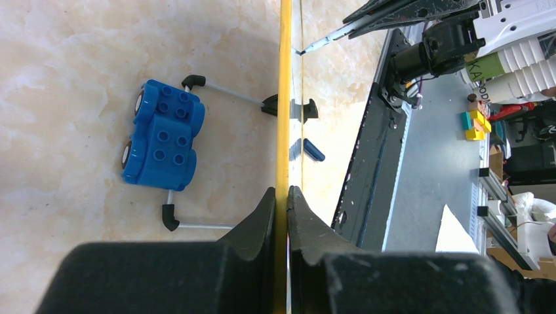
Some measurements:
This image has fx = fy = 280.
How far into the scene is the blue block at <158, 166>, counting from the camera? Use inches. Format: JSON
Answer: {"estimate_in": 9.1}
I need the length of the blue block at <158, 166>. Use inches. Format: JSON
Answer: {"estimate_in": 3.7}
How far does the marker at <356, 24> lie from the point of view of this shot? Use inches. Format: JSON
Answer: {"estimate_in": 11.6}
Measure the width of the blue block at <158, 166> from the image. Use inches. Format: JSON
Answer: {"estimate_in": 1.9}
